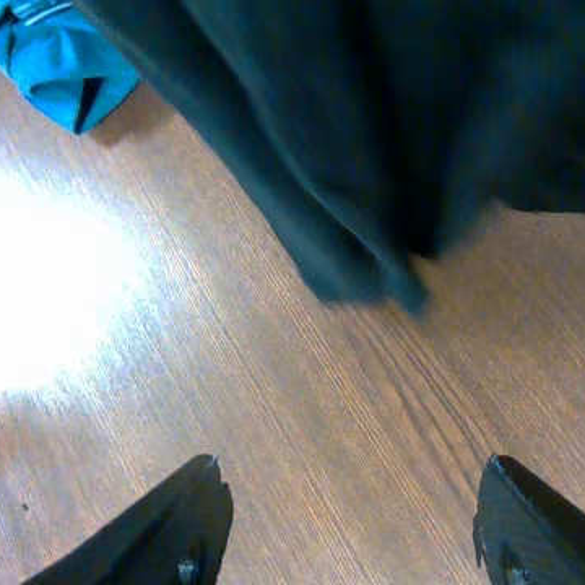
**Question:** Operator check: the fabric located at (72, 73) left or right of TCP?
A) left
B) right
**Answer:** A) left

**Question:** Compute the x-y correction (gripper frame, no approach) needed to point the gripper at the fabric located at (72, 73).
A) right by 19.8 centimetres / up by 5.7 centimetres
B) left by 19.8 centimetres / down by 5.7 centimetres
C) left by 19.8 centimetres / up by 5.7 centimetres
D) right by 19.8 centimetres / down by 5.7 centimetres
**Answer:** C) left by 19.8 centimetres / up by 5.7 centimetres

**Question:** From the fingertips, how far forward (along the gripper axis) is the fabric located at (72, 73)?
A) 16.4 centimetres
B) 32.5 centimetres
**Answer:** B) 32.5 centimetres

